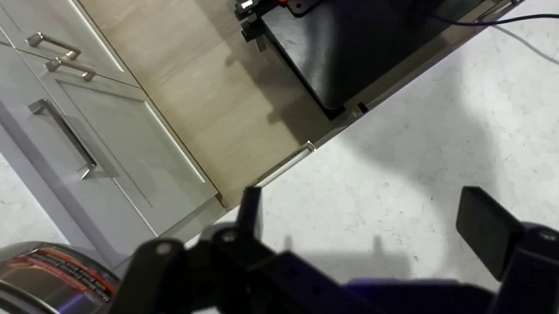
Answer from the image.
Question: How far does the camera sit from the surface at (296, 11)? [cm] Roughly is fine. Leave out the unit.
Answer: 58

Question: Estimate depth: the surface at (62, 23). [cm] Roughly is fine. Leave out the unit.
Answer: 107

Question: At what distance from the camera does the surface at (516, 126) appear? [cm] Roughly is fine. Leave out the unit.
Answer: 44

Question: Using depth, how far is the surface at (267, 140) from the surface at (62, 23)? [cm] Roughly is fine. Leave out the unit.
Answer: 74

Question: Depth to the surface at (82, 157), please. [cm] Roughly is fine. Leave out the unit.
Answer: 66

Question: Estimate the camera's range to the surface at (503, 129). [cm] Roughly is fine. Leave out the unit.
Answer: 44

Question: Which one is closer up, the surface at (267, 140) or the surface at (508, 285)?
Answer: surface at (508, 285)

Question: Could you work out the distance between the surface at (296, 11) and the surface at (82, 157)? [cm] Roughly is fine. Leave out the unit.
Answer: 45

